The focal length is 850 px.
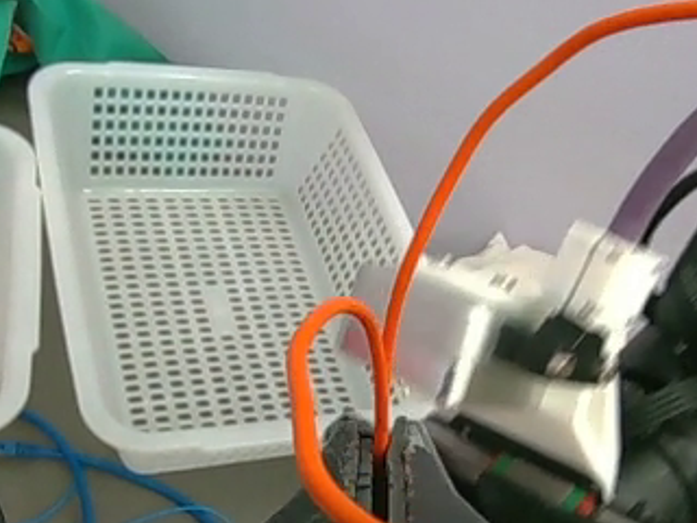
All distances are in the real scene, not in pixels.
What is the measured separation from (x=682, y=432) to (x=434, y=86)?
1.789ft

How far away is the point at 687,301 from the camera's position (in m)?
0.240

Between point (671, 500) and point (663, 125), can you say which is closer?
point (671, 500)

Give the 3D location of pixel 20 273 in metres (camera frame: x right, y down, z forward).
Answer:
(-0.200, 0.008, 0.527)

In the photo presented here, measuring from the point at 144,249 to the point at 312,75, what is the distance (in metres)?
0.229

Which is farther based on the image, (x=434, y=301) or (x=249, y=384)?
(x=249, y=384)

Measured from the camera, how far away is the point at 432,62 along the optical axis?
29.22 inches

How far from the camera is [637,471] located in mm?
237

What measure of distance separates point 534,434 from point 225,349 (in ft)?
1.574

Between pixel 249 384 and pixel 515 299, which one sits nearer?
pixel 515 299

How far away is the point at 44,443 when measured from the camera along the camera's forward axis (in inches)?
22.34

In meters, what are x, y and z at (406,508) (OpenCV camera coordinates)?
(0.007, 0.030, 0.101)

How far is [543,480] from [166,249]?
1.791 ft

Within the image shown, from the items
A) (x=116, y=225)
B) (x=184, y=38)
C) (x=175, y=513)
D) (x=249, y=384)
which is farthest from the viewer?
(x=184, y=38)

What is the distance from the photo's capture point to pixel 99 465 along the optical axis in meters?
0.568

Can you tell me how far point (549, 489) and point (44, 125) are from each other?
0.523 meters

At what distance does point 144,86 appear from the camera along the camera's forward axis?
707mm

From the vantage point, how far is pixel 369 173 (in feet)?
2.333

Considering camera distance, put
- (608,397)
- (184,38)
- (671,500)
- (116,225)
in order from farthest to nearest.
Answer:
(184,38) → (116,225) → (671,500) → (608,397)

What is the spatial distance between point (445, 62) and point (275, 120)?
15.7 centimetres

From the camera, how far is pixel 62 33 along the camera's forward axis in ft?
2.408

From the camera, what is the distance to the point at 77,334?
0.516 metres

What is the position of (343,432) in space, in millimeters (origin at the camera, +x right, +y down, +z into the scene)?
(-1, 28, 138)
